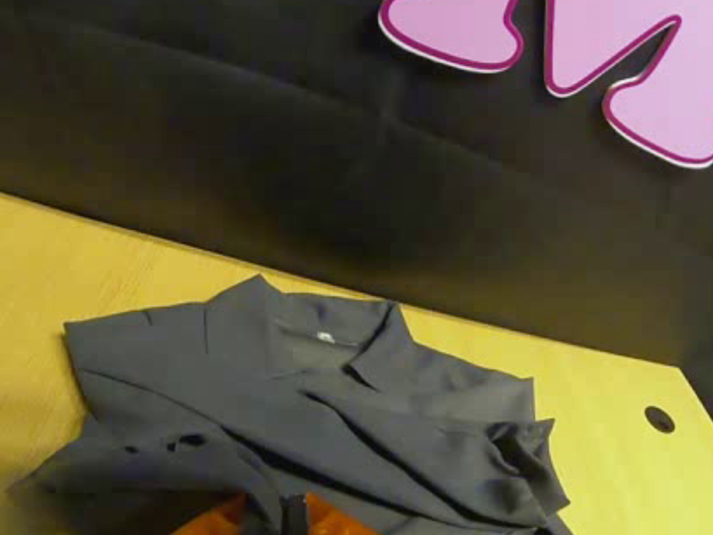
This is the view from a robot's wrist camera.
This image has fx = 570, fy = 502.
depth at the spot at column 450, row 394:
49.9 centimeters
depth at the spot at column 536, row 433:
47.8 centimeters
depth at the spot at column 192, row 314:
48.9 centimeters
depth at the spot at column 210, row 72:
39.7 centimeters
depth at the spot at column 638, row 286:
57.4 centimeters
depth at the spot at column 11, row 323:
41.2 centimeters
